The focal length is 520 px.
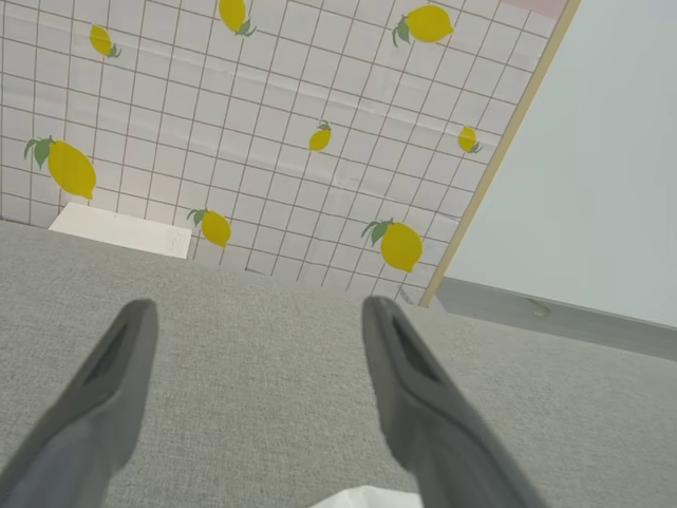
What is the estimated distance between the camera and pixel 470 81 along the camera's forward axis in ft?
2.788

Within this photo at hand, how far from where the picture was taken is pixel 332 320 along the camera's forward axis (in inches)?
14.87

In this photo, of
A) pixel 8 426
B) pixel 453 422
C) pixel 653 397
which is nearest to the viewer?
pixel 453 422

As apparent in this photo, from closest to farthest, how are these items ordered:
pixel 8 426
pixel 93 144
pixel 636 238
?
pixel 8 426 → pixel 93 144 → pixel 636 238

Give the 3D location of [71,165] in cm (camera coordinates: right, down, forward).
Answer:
(-43.8, -15.0, 78.9)

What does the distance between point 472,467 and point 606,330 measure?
1477mm

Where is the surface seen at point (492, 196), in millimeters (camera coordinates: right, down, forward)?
(311, -119, 1152)

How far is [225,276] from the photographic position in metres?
0.392

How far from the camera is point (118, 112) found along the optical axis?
76.5 centimetres

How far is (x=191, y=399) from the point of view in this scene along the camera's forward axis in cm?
25.3

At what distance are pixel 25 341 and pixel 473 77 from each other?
77.2 cm

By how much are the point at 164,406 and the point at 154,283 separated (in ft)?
0.399

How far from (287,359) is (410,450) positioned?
235 mm

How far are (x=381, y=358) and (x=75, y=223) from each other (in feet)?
2.651

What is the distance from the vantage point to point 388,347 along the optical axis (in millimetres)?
92

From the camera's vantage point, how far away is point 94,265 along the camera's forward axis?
0.336m

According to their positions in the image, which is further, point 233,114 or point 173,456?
point 233,114

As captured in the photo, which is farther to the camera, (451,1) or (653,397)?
(451,1)

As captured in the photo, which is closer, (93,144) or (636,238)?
(93,144)

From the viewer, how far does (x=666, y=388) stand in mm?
464

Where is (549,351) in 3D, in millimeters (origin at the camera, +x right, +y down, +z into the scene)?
(170, 80, 457)

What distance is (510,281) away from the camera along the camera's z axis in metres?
1.270

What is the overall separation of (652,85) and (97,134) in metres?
1.025
